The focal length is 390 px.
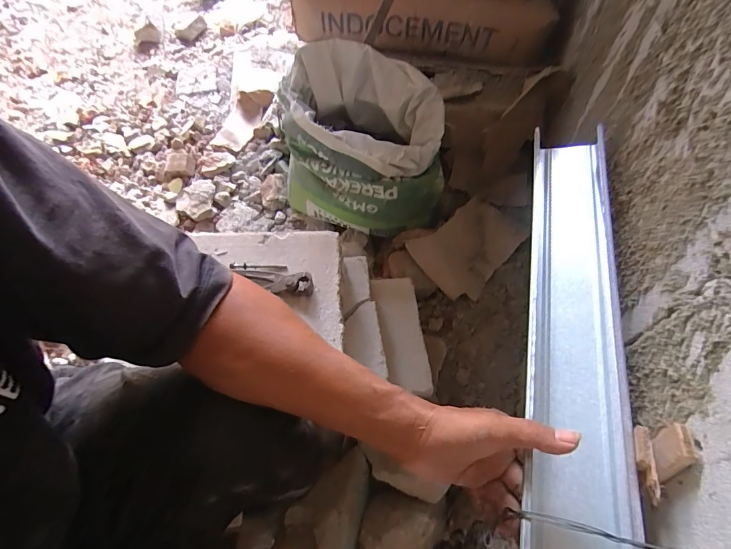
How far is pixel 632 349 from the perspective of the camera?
0.34m

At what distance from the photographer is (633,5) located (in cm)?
50.4

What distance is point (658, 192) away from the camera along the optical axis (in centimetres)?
35.3

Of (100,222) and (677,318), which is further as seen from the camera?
(677,318)

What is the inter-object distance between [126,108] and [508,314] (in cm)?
110.3

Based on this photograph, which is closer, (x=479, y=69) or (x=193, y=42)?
(x=479, y=69)

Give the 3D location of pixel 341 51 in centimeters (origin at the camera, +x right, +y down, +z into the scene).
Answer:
(-4.2, -38.3, 66.5)

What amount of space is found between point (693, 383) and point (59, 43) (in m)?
1.82

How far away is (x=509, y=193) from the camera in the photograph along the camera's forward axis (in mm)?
814

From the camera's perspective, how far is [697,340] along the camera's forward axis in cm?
26.2

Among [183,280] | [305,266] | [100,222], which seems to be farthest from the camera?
[305,266]

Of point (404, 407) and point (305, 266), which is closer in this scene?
point (404, 407)

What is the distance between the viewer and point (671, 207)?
0.33 meters

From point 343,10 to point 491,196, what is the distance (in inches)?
20.85

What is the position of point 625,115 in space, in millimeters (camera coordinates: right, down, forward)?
(306, -187, 451)

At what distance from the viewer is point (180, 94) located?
3.500 feet

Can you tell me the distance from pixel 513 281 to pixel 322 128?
0.44m

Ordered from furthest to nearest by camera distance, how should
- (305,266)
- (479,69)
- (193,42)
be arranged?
(193,42)
(479,69)
(305,266)

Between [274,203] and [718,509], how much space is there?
0.81m

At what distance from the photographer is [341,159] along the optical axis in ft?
2.15

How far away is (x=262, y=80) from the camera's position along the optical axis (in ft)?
3.45

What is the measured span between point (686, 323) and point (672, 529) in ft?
0.45

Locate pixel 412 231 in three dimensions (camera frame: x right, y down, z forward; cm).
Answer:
(9.1, -8.4, 75.1)
